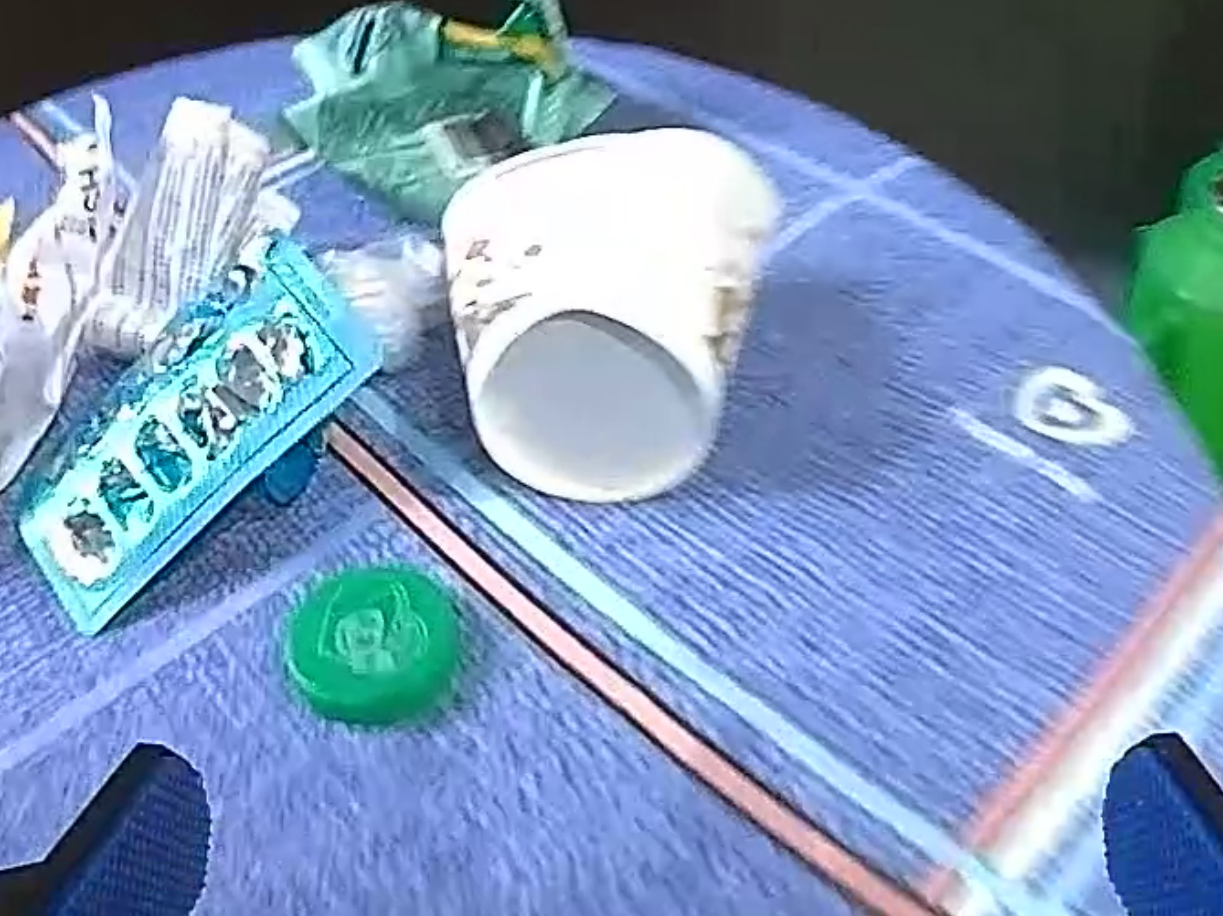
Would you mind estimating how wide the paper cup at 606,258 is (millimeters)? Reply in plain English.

The paper cup at 606,258 is roughly 66 mm across.

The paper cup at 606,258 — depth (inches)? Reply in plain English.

Relative to the camera, the paper cup at 606,258 sits at a depth of 9.4 in.

